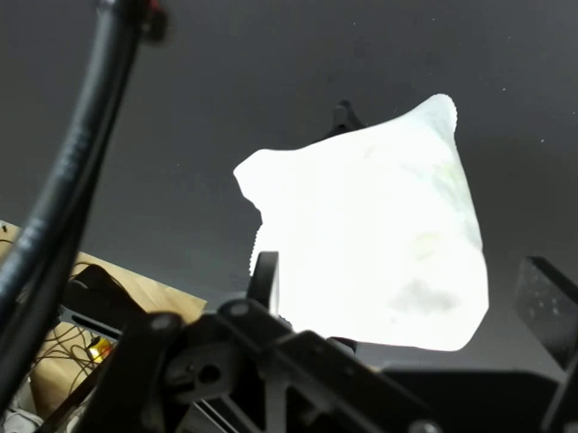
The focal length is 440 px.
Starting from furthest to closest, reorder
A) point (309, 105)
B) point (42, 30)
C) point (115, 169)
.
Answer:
point (115, 169)
point (42, 30)
point (309, 105)

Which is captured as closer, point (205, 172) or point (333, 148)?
point (333, 148)

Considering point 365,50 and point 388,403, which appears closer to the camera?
point 388,403

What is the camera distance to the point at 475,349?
0.505 metres

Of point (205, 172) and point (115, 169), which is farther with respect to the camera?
point (115, 169)

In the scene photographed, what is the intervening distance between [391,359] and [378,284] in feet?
1.358

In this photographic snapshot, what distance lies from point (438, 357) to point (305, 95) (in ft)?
1.156

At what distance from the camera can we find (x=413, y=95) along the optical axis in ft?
1.284

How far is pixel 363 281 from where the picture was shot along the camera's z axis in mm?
186

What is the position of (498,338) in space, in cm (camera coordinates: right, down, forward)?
(23.8, 13.9, 48.7)

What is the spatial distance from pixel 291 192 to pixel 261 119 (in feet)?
0.933

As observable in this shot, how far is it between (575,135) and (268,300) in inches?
13.87

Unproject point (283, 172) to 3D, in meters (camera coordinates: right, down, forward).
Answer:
(-0.002, -0.019, 0.189)

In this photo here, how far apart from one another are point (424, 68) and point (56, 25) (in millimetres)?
388

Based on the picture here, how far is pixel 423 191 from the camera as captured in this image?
0.596 ft

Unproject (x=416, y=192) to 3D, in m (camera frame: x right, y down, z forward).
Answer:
(0.054, -0.010, 0.182)

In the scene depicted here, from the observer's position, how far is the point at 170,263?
0.610 metres

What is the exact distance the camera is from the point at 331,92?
0.417 metres

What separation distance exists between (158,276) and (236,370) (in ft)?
1.788

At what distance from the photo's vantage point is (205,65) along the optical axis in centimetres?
45.1

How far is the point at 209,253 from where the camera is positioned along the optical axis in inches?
22.70

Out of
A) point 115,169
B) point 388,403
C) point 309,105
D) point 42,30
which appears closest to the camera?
point 388,403

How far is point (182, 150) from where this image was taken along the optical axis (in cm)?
51.1
